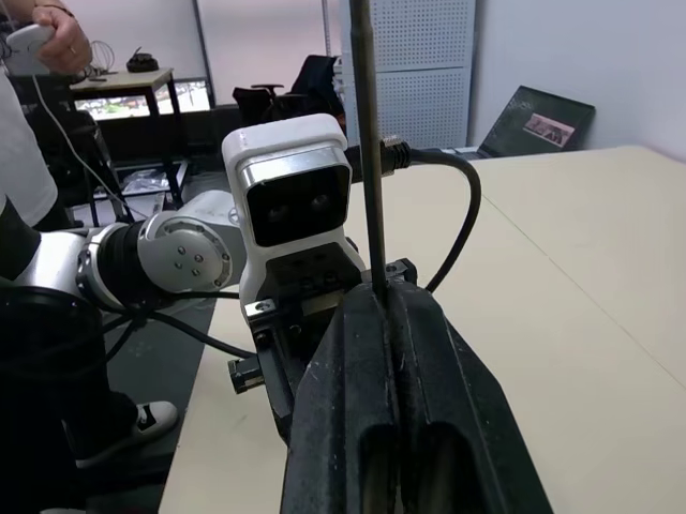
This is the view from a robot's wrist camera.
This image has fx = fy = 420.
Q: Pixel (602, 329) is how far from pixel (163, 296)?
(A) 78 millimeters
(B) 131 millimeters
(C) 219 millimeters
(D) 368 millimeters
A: D
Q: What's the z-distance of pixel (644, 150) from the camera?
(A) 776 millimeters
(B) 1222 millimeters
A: A
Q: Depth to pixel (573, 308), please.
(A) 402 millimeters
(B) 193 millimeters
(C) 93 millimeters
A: A
